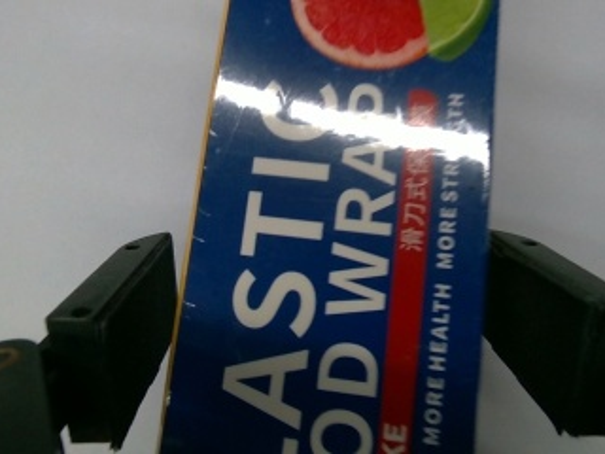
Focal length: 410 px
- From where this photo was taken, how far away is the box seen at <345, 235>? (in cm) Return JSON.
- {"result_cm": 8.3}
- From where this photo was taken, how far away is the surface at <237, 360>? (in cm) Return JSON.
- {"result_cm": 7.0}
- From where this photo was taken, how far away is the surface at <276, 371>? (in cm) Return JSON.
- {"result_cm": 8.0}
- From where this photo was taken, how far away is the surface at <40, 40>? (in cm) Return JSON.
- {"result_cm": 14.4}
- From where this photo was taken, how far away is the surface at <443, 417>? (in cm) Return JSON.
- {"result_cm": 7.7}
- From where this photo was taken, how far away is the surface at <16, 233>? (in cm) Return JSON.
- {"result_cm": 13.6}
